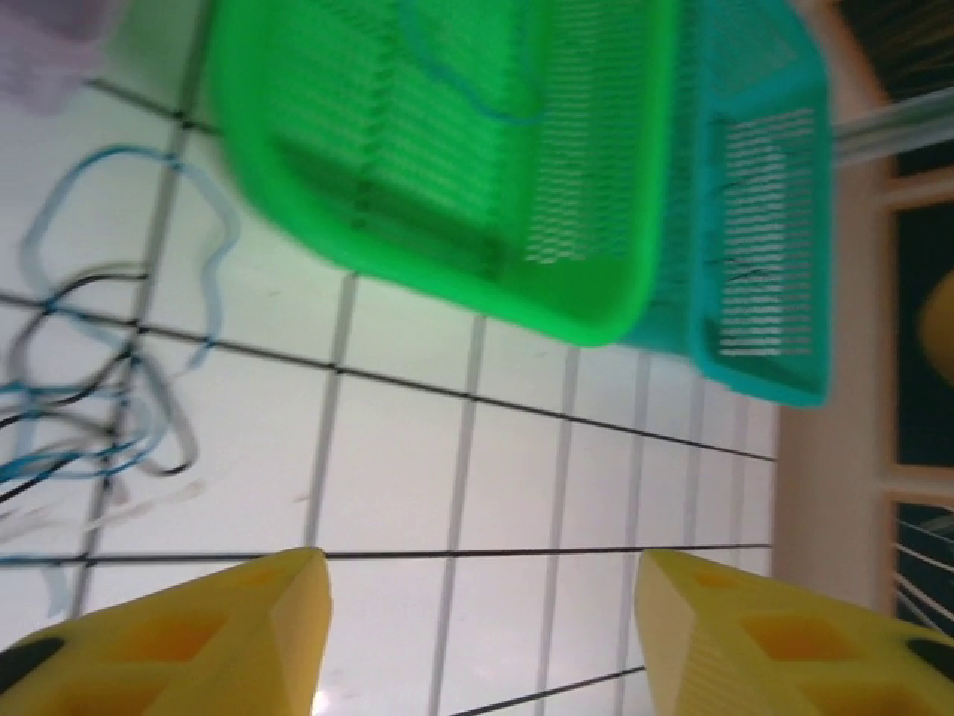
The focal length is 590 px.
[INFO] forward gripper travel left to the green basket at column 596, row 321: 9.2 inches.
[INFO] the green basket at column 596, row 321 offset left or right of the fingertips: 2.6 inches to the right.
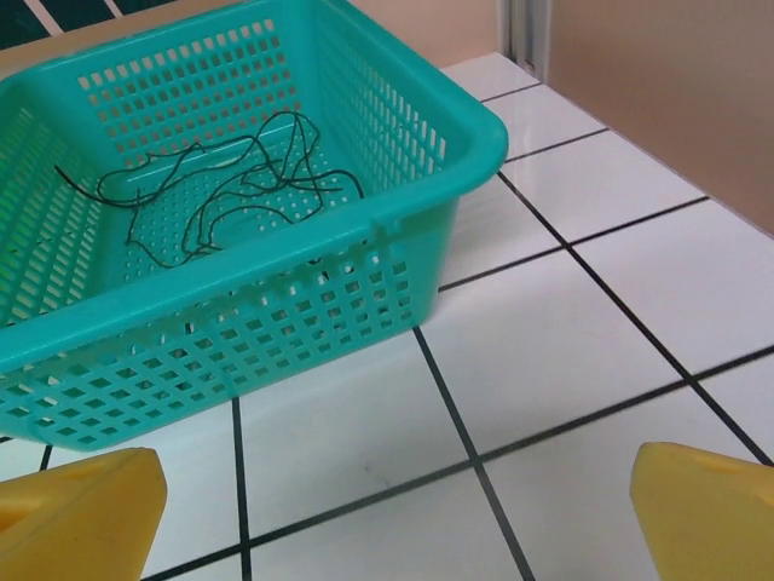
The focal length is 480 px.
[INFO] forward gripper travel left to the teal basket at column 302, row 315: 4.2 inches.
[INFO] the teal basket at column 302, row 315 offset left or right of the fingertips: 1.5 inches to the left.
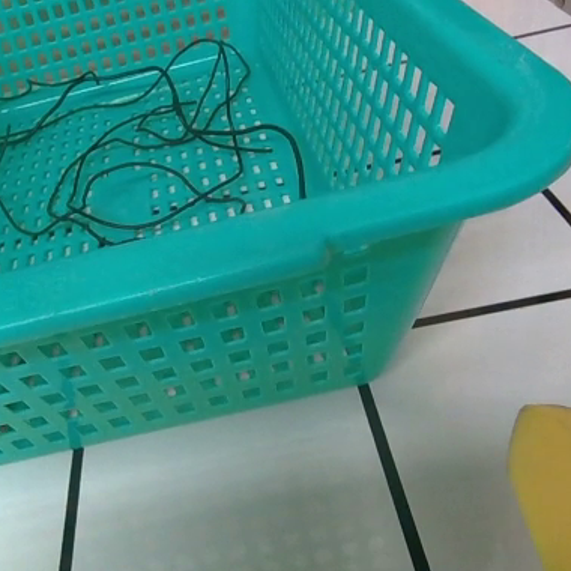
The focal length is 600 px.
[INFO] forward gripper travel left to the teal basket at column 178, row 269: 1.0 inches.
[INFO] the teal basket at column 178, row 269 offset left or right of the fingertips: 0.3 inches to the left.
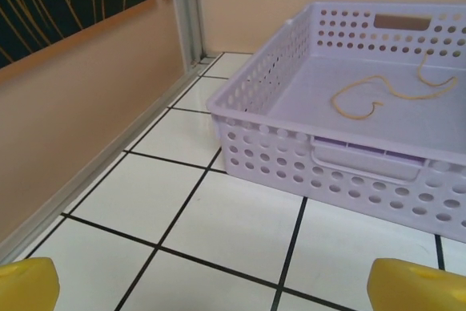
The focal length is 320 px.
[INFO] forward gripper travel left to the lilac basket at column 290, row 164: 6.4 inches.
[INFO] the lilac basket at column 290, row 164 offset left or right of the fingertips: 2.6 inches to the right.
